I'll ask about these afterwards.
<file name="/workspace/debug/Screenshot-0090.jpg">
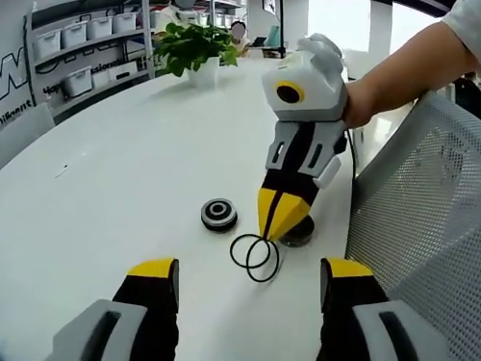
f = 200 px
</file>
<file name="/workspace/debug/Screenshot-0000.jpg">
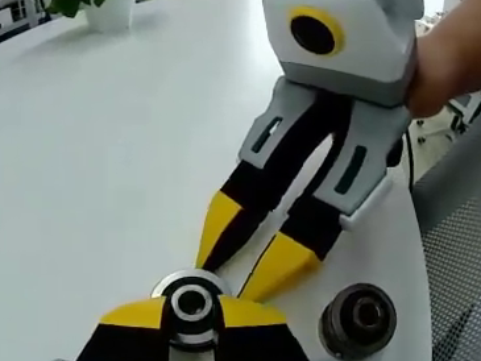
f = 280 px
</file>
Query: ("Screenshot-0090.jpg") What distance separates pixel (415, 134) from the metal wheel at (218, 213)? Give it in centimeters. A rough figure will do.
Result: ~27 centimeters
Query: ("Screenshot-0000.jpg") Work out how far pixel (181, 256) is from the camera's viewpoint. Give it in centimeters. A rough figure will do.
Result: ~17 centimeters
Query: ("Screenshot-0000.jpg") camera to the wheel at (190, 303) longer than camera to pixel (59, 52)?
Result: no
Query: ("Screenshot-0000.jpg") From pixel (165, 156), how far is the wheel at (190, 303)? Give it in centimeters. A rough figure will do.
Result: ~14 centimeters
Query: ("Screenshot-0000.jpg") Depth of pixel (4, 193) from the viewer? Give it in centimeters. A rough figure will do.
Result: ~18 centimeters
